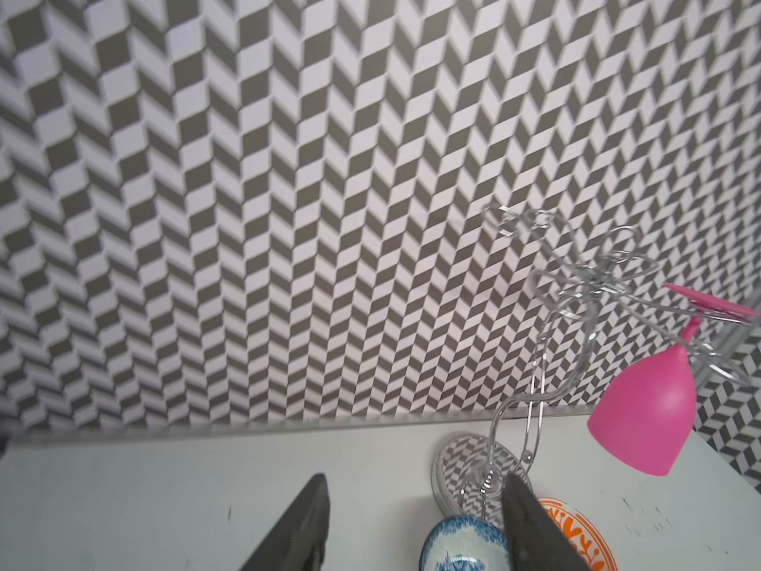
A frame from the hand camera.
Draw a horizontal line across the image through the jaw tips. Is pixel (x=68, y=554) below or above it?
Below.
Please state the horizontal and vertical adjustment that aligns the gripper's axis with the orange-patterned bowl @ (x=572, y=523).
207 millimetres to the right; 320 millimetres down.
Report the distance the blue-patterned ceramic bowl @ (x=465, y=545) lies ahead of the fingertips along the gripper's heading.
152 millimetres.
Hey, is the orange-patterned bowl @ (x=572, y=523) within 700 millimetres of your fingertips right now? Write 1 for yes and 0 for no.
1
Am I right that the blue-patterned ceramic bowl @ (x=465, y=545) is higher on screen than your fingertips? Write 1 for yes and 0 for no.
0.
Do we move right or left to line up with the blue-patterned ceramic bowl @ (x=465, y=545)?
Right.
